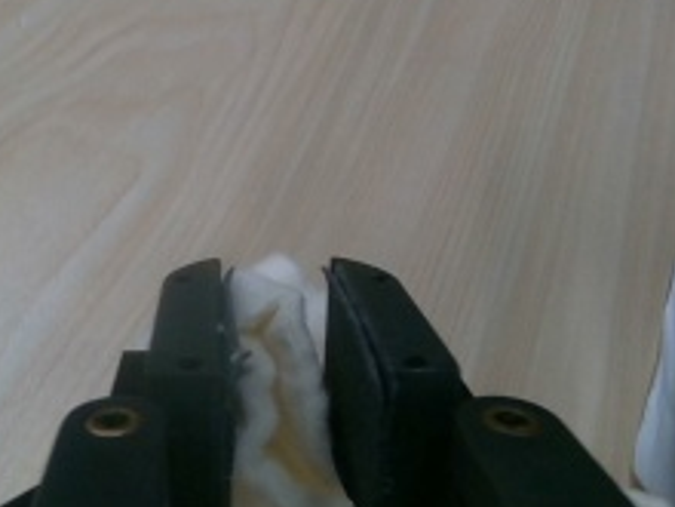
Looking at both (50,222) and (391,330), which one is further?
(50,222)

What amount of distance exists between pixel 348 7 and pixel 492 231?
8.7 centimetres

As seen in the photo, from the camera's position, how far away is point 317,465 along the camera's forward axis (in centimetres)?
9.3

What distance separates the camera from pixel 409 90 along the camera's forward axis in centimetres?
21.0

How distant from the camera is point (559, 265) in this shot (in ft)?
0.645

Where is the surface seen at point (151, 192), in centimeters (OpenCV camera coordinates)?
(-4.3, -1.4, 15.2)

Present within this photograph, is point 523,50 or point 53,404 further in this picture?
point 523,50

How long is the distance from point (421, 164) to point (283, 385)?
0.114 meters

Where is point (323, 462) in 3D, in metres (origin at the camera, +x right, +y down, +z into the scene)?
(-0.002, 0.029, 0.093)

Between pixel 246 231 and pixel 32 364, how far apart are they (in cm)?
5.9

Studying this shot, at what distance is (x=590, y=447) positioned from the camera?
0.550 feet

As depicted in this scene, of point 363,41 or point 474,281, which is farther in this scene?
point 363,41

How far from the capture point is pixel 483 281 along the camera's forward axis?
18.1 centimetres

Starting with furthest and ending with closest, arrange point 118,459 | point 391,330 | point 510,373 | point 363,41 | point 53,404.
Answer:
point 363,41 → point 510,373 → point 53,404 → point 391,330 → point 118,459

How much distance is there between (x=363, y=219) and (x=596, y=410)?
73mm

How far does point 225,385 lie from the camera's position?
74 millimetres

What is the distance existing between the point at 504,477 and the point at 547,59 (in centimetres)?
21.3

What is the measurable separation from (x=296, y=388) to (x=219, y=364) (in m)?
0.023

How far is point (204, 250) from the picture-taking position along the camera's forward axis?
149mm

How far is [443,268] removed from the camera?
178 mm

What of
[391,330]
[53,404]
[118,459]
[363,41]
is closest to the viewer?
[118,459]

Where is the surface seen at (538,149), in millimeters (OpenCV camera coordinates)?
(60, -32, 221)

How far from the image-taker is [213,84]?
0.178 meters
